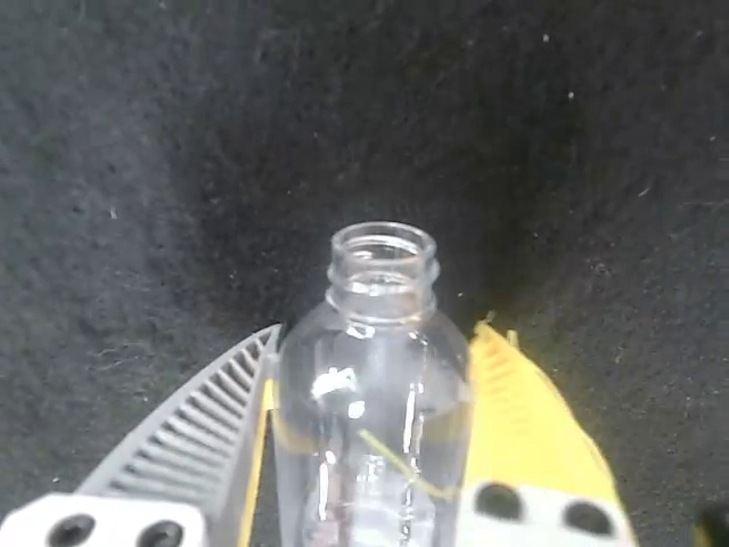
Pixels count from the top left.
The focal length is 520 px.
Question: how about point (x=313, y=254), is it farther than 30 cm from the camera
Answer yes or no.
Answer: No

Question: How far away from the viewer does point (x=279, y=19) sit?
Answer: 9.1 cm

Question: camera to point (x=170, y=498) distance pls
Answer: 8.0 cm

Question: What is the distance between the camera and point (x=123, y=390)?
Answer: 12.2 cm

Question: Point (x=124, y=383) is how far from point (x=313, y=254)?
Answer: 5.5 cm

Question: Relative to the camera, is point (x=630, y=401) farther off than point (x=506, y=81)? Answer yes or no.
Answer: Yes

Question: Looking at this photo, what's the depth of point (x=124, y=383)?
Answer: 12.1 cm

Question: Find the real distance, not the image one, between point (x=170, y=498) and point (x=506, y=81).
Answer: 9.4 cm

